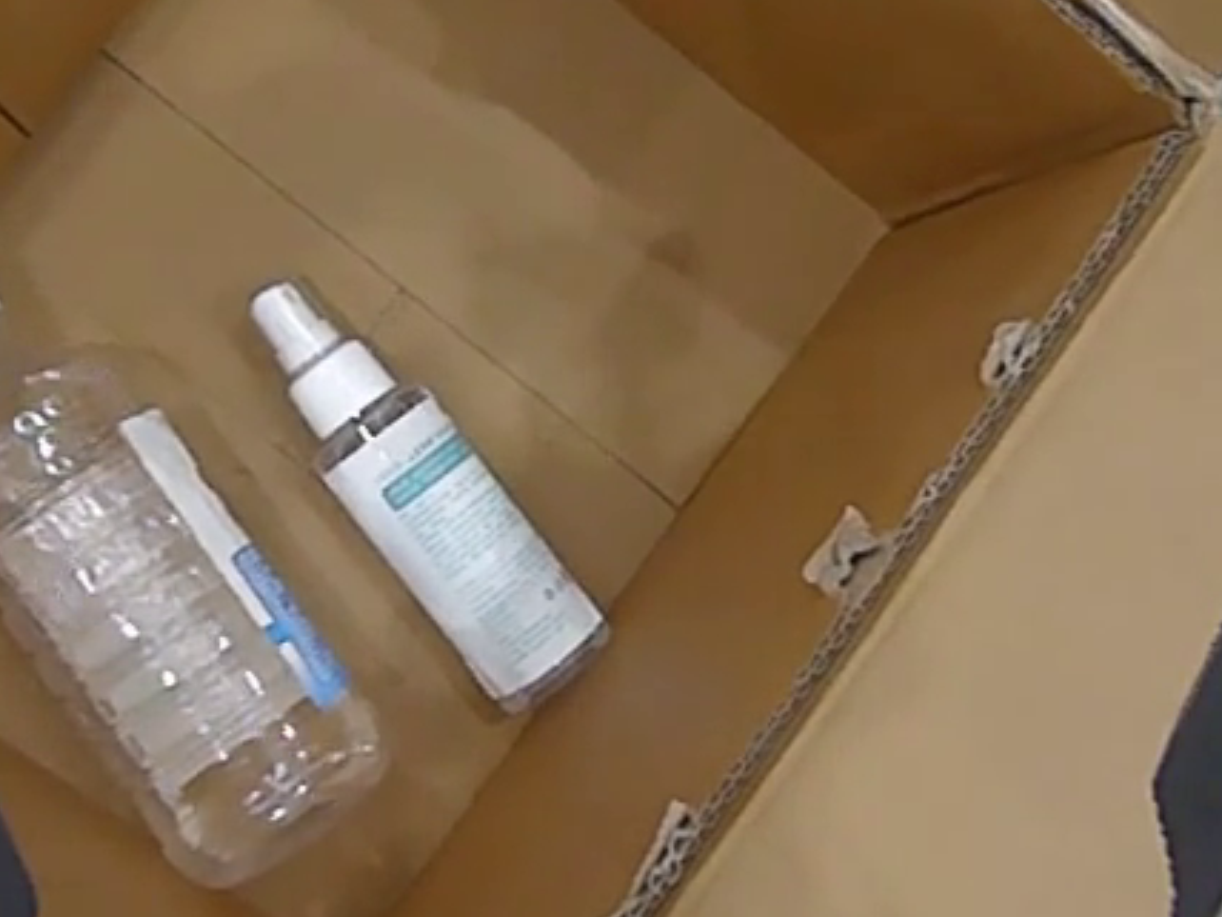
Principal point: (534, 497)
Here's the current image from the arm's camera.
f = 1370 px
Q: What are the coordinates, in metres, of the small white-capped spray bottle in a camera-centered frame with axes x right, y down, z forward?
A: (-0.034, 0.007, 0.386)
